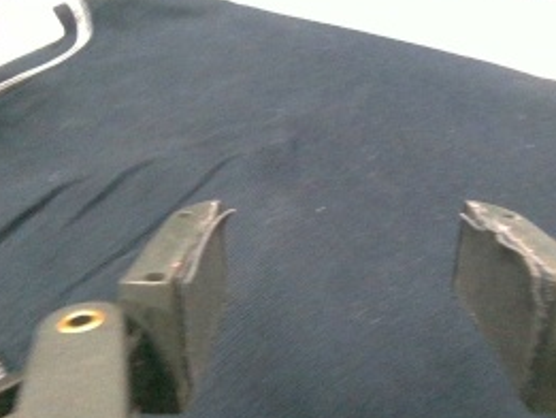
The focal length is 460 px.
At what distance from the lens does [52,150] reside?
0.258 meters

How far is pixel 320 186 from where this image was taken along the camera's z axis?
0.220 m

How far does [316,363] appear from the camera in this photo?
15.1 centimetres

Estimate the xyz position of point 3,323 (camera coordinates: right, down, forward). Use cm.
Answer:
(-9.9, 4.1, 17.1)

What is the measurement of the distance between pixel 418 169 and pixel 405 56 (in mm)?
114

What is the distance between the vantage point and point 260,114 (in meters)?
0.274

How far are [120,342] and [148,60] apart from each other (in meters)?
0.315

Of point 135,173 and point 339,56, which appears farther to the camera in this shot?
point 339,56

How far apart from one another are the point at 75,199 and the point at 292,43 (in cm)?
19.5

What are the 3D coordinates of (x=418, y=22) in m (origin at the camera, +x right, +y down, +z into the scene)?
(0.122, -0.161, 0.397)

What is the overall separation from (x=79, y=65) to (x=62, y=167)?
13.4 cm

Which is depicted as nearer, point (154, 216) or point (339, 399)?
point (339, 399)

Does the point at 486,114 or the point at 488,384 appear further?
the point at 486,114

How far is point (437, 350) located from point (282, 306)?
0.185 ft

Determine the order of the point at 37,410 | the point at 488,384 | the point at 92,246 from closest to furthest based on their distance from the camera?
1. the point at 37,410
2. the point at 488,384
3. the point at 92,246

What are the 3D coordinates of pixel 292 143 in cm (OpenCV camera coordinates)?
(0.8, -3.5, 24.8)

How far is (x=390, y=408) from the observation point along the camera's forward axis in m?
0.137

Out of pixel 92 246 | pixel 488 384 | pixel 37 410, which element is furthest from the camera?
pixel 92 246

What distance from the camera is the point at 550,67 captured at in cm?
32.3

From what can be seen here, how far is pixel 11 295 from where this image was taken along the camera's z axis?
0.593 feet

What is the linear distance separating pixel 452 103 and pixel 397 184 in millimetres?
82

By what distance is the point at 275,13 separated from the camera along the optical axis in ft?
1.242

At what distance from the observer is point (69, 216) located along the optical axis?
0.212 meters
